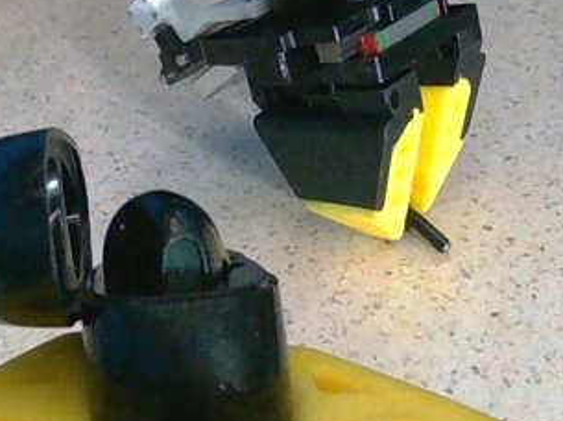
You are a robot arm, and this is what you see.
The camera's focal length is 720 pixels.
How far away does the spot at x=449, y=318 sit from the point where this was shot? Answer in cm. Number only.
26.7
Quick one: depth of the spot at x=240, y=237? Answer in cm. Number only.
30.9
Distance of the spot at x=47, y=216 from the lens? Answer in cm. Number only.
6.5
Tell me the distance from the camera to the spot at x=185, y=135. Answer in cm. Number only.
37.7
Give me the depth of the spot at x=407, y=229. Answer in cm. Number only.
30.4
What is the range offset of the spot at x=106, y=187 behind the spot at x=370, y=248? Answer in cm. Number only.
4.5
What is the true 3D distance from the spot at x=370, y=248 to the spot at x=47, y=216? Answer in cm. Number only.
24.1
